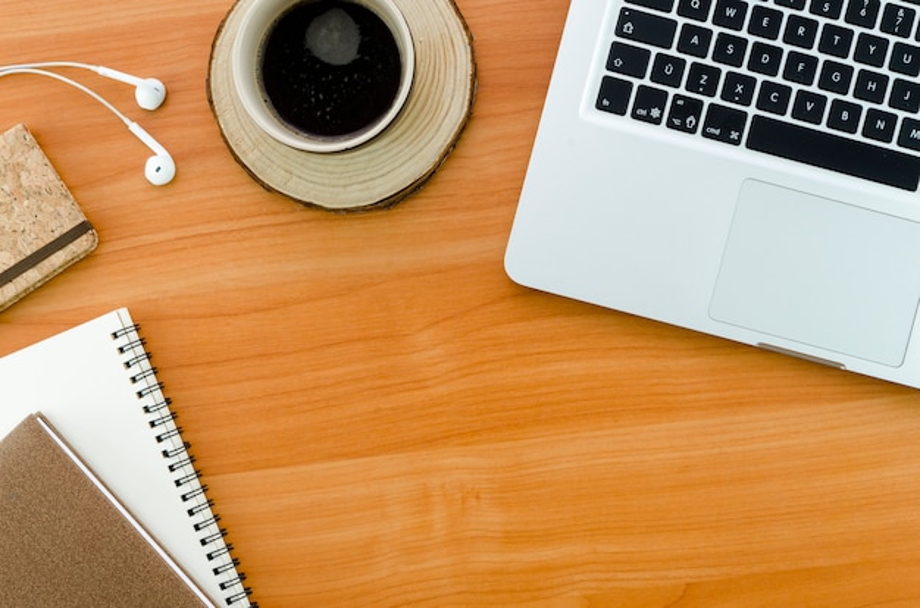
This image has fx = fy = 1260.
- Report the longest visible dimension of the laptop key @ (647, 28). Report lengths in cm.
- Somewhere around 3 centimetres.
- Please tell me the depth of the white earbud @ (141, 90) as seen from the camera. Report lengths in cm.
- Roughly 66 centimetres from the viewpoint.
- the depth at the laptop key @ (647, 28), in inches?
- Roughly 25 inches from the viewpoint.
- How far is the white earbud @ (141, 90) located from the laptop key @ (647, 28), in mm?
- My estimate is 266 millimetres.
